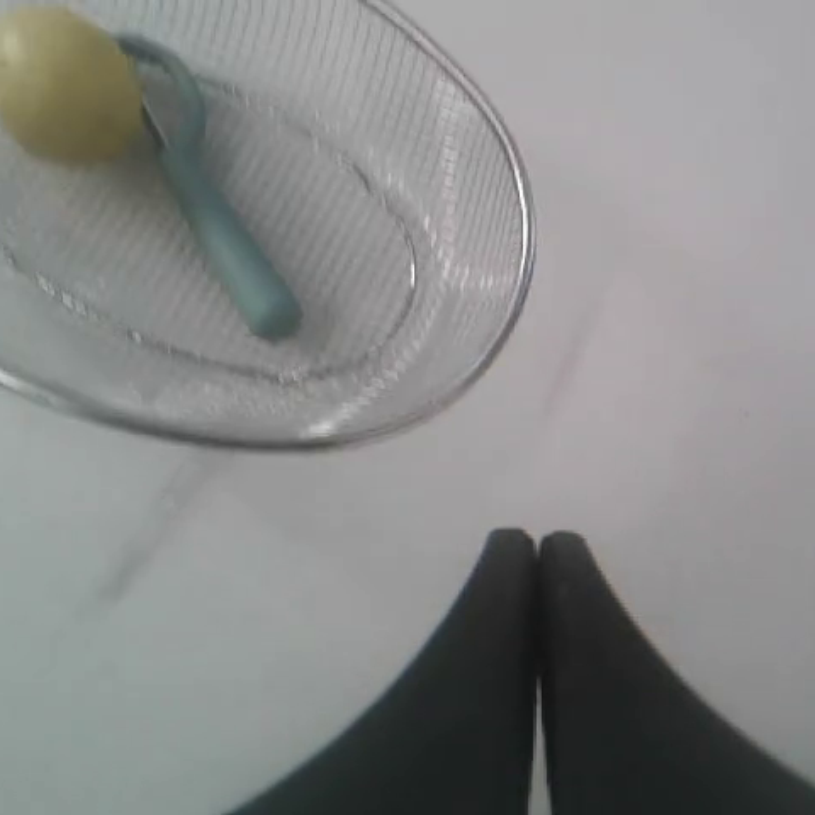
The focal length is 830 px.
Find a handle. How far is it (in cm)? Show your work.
Position in the image: (258, 292)
Opposite edges: (207, 256), (247, 229)
Span in pixels = √((247 − 207)² + (256 − 229)²) = 48 px
Physical span ≈ 2.1 cm
Depth = focal length × physical span ÷ span in pixels = 830 × 2.1 ÷ 48 = 36.3 cm
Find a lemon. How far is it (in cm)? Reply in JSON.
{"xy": [63, 80], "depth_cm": 35.1}
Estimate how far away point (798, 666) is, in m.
0.40
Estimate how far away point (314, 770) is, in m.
0.06
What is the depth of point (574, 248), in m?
0.44
